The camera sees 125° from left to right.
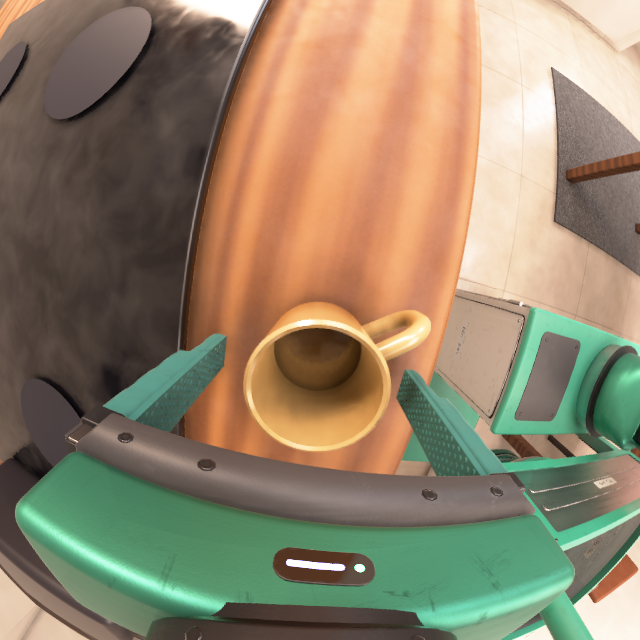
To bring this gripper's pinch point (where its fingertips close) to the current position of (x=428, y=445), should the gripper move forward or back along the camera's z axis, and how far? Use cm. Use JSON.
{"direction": "back", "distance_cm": 6.5}

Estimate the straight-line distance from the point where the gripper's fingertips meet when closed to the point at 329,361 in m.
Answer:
0.015

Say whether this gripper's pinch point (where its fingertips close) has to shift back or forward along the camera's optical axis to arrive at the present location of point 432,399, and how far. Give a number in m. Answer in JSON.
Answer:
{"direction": "back", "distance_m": 0.048}

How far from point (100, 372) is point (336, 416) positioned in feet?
0.674

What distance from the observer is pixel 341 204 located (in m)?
0.197

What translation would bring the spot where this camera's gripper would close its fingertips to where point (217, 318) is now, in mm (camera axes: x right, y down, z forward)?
(-74, -36, 9)

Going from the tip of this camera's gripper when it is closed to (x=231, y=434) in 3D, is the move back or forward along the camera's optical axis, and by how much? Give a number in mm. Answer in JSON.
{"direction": "forward", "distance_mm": 30}

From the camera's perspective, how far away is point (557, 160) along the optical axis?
37.79 inches

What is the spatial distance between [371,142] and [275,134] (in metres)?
0.071

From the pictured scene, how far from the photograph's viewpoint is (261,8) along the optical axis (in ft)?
0.466

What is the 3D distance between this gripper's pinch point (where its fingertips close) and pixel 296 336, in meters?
0.027

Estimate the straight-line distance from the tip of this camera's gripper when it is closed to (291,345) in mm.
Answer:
24

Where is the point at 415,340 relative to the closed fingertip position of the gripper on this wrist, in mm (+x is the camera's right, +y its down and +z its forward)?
(54, -24, -57)

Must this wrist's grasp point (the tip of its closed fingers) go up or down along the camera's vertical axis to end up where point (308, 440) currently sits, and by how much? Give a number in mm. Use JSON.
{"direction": "down", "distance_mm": 34}

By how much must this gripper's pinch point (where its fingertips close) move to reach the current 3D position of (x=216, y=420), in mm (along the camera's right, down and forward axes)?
(-85, 52, 27)

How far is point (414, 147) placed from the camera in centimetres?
18.7

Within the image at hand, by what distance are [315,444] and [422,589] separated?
12.2cm

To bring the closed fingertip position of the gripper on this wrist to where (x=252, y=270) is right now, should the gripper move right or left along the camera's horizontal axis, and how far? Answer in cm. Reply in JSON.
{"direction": "left", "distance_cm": 4.5}

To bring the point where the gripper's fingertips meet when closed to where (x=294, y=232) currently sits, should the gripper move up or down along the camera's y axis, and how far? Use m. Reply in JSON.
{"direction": "up", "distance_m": 0.097}

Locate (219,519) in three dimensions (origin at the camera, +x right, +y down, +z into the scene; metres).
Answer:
(-0.020, 0.040, 0.047)
